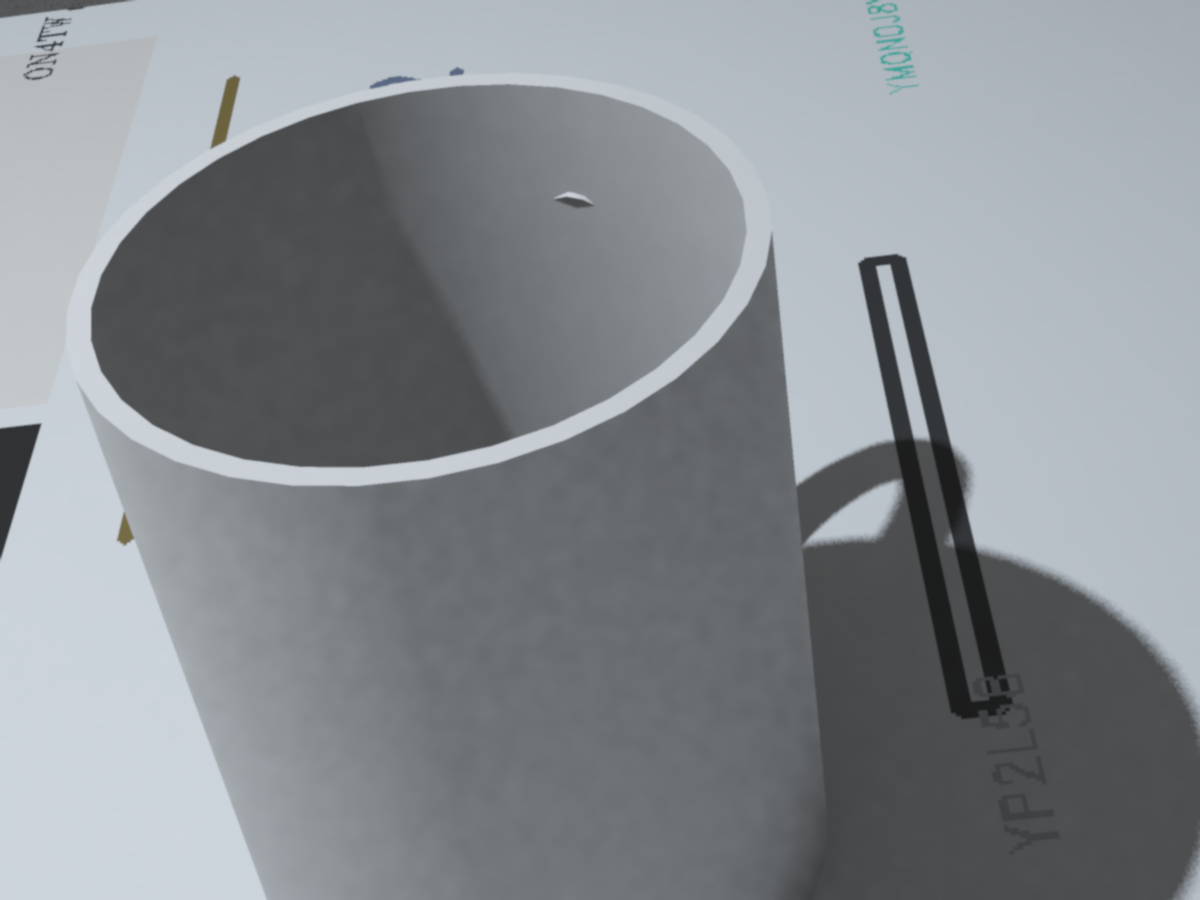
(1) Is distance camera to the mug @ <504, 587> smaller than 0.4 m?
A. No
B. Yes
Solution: B.
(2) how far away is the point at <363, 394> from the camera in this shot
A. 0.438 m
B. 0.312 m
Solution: B.
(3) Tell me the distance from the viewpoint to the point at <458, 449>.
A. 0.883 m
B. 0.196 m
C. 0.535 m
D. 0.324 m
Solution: D.
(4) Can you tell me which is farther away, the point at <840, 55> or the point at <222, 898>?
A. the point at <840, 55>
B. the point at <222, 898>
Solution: A.
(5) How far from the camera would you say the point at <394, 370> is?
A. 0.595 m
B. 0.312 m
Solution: B.
